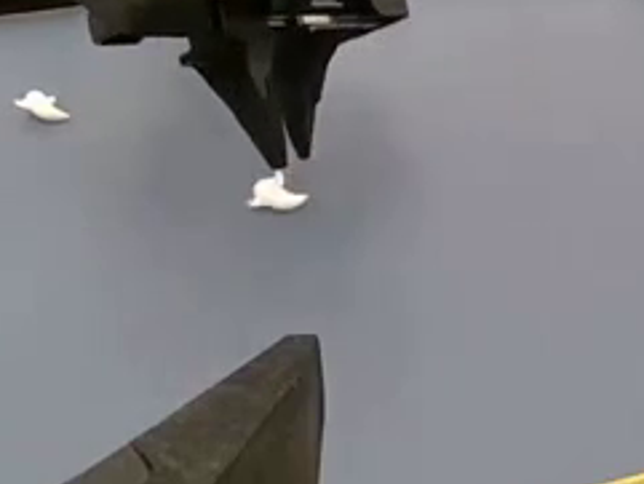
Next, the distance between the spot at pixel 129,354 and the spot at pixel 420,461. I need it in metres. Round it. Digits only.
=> 0.15
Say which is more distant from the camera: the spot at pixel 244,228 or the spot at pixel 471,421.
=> spot at pixel 244,228
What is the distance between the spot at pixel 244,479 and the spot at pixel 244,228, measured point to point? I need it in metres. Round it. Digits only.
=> 0.42
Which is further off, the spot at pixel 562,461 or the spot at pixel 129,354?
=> spot at pixel 129,354
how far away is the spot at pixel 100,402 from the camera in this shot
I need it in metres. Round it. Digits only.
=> 0.41
